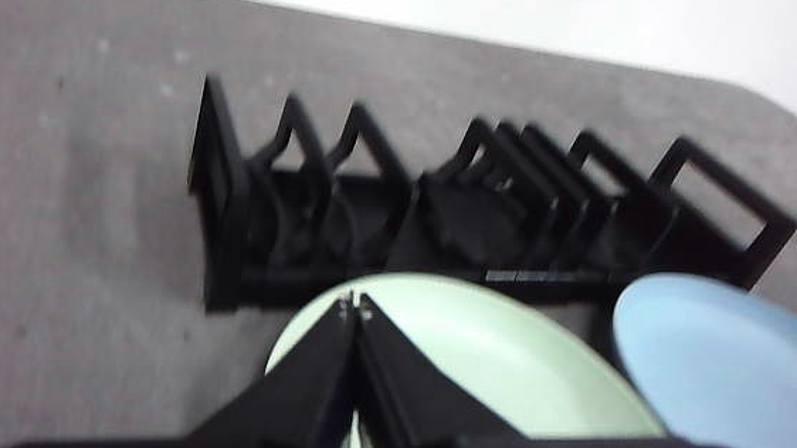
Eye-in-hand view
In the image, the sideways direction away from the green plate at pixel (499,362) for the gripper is left.
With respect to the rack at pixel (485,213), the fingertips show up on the left side of the frame.
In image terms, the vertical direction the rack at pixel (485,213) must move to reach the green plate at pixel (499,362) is down.
